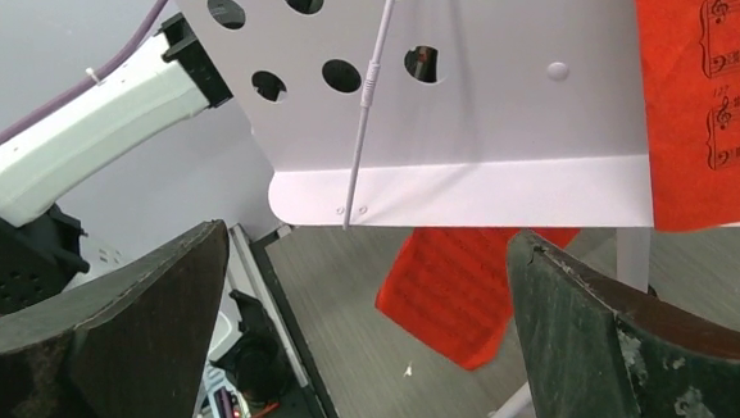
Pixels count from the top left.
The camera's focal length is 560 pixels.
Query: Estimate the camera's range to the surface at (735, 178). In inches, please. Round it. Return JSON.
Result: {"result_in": 8}
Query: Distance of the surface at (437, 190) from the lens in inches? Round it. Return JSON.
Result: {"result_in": 11}
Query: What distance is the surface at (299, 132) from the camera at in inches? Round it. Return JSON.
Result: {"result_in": 12}
